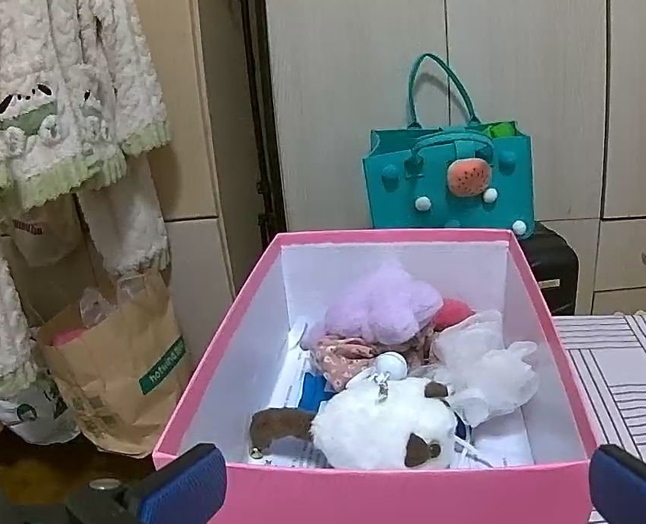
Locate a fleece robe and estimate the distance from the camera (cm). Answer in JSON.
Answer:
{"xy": [30, 75], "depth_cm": 81.8}

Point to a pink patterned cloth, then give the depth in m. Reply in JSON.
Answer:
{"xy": [354, 354], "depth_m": 0.399}

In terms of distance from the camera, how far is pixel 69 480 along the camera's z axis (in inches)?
50.98

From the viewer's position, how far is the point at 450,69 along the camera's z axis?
105.2 centimetres

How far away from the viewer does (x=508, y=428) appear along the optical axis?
390mm

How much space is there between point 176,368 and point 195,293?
0.807 ft

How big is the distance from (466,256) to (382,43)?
0.732 metres

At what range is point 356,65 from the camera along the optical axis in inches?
42.84

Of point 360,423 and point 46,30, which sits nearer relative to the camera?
point 360,423

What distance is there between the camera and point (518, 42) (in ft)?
3.469

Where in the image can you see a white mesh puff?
(492, 365)

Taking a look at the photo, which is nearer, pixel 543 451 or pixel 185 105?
pixel 543 451

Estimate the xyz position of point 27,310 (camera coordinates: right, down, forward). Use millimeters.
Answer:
(-784, 108, 1354)

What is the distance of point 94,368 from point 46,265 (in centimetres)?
43.6

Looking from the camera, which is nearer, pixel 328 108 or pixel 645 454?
pixel 645 454

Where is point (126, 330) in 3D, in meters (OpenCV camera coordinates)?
(-0.407, 0.133, 1.118)

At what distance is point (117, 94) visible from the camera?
1.065 meters

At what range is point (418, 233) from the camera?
0.480m

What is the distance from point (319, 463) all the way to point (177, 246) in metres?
1.073

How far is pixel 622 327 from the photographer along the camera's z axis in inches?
19.99
